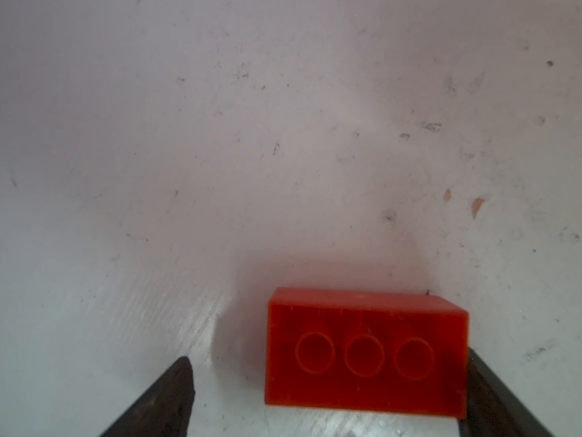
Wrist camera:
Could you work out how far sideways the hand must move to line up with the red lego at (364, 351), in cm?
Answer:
right by 2.2 centimeters
